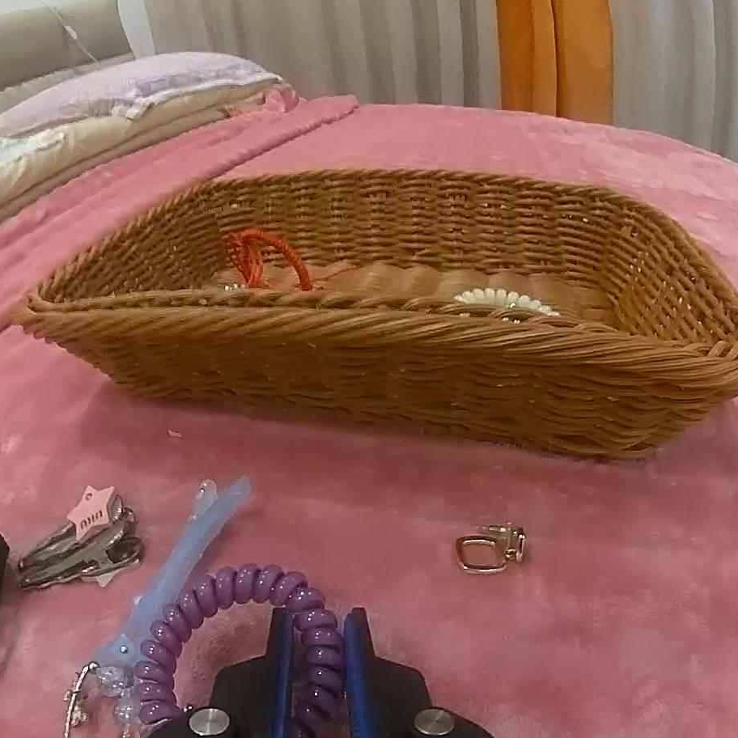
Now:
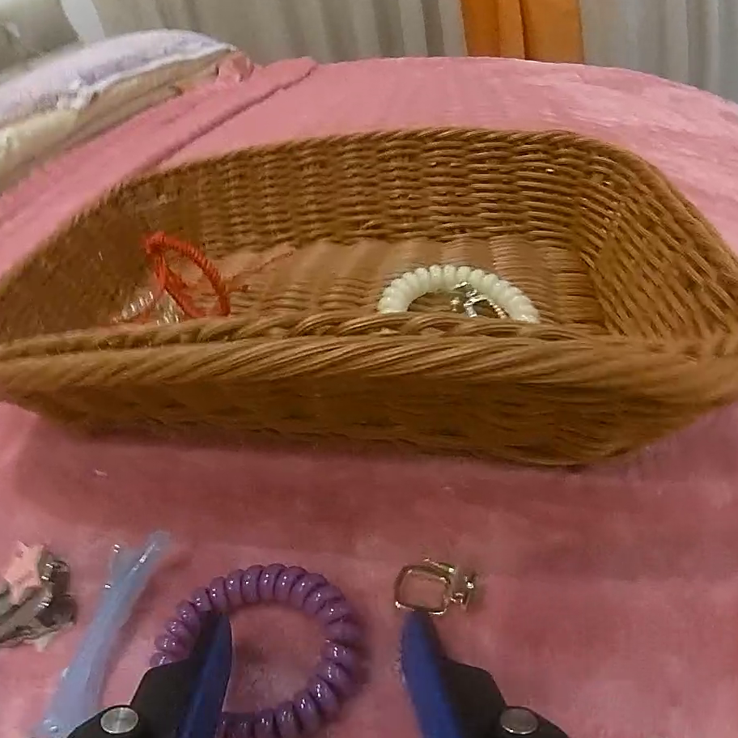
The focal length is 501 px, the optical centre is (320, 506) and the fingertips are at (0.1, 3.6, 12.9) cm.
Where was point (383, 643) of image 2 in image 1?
[445, 586]
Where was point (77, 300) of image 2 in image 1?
[153, 283]
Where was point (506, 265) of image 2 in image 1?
[544, 298]
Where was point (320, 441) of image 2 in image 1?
[385, 422]
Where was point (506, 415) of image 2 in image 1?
[557, 398]
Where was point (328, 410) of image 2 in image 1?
[402, 390]
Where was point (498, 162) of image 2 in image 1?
[542, 209]
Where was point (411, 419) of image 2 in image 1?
[473, 403]
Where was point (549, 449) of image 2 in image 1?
[586, 438]
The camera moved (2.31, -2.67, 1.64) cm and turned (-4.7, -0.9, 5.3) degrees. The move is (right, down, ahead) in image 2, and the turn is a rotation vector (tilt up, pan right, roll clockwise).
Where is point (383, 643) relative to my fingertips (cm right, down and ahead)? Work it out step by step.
Match in image 1: (445, 586)
Lens distortion: small
Without the rotation = (445, 586) rotated by (4.7, 0.9, -5.3) degrees = (457, 532)
Shift in y = 532 - 643 = -111 px
Pixels from centre = 532 - 506 = 26 px
Depth = (focal length · move down - pixels from centre · move ahead) / shift = (501 · (-2.67) - 26 · 1.64) / (-111) = (-1337.67 - 42.64) / (-111) = -1380.31 / (-111) = 12.4 cm
Right of the camera = (x - centre x) · depth / focal length = (383 - 320) · 12.4 / 501 = 1.6 cm
Down from the camera = (y - centre y) · depth / focal length = (643 - 506) · 12.4 / 501 = 3.4 cm
Offset = (right, down, depth) - fingertips = (1.6, 3.4, 12.4) - (0.1, 3.6, 12.9) = (1.5, -0.2, -0.5) cm
If I closed now, would that point be between the fingertips? yes
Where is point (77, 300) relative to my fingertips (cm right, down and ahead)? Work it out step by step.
Match in image 1: (153, 283)
Lens distortion: too large to triangulate
Estimated depth ≈ 21.5 cm
Right of the camera ≈ -12.2 cm
Down from the camera ≈ -10.4 cm
Offset = (right, down, depth) - fingertips = (-12.2, -10.4, 21.5) - (0.1, 3.6, 12.9) = (-12.3, -14.0, 8.6) cm
If I closed now, would that point be between the fingertips? no
